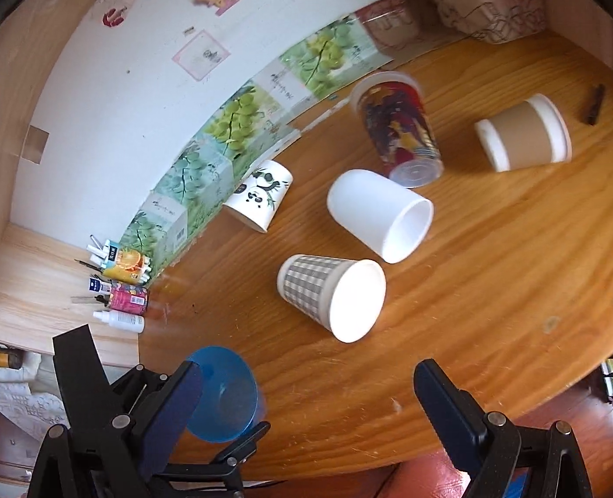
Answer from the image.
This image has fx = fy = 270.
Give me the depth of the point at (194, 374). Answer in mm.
95 mm.

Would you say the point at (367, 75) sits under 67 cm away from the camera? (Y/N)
Y.

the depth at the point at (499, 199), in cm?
20.8 cm.

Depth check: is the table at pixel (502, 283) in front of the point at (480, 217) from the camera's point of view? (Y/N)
Y.

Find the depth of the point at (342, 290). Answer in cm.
20.5 cm.

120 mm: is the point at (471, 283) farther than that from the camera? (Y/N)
Y.

